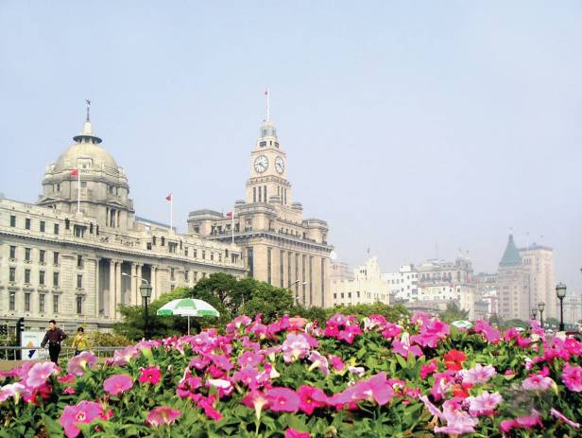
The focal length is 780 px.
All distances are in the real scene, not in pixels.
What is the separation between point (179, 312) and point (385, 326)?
33.0m

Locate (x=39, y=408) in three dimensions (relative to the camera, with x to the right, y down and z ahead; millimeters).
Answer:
(-2659, 1996, 8211)

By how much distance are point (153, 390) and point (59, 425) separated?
1511 millimetres

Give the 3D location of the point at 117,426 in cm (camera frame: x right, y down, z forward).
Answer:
(-148, 177, 664)

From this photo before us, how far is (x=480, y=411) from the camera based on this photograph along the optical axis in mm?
6379

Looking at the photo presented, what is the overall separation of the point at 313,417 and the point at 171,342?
5.53 meters

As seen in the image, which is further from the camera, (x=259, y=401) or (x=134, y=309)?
(x=134, y=309)

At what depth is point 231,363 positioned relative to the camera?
28.9 ft

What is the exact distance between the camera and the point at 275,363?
28.5 feet

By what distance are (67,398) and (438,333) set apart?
5.06 meters

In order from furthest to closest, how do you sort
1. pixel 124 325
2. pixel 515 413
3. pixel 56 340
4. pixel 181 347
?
pixel 124 325
pixel 56 340
pixel 181 347
pixel 515 413

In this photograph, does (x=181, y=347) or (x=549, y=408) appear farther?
(x=181, y=347)

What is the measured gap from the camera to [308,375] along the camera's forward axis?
816 cm

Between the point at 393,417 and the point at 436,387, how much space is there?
79 centimetres

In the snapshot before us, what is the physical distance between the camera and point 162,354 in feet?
34.2

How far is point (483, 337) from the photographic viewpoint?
37.3 ft

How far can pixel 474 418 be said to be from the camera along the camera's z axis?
627 centimetres

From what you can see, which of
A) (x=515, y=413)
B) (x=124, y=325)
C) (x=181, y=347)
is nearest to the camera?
(x=515, y=413)

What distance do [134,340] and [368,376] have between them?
58.9 meters

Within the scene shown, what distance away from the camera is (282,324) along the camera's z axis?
38.5ft

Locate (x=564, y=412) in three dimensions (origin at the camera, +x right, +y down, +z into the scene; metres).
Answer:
(2.29, 1.62, 6.51)

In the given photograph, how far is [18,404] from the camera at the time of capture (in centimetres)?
823

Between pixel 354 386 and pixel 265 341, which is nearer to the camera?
pixel 354 386
